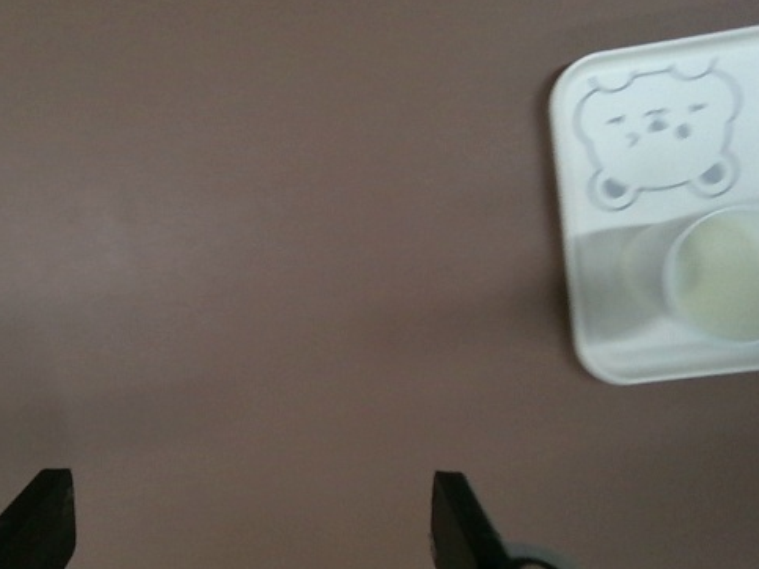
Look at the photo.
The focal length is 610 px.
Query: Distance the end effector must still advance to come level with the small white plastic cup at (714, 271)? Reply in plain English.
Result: Along where the gripper points, the separation between its tips and the small white plastic cup at (714, 271) is 24.6 cm.
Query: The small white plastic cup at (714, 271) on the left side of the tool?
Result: no
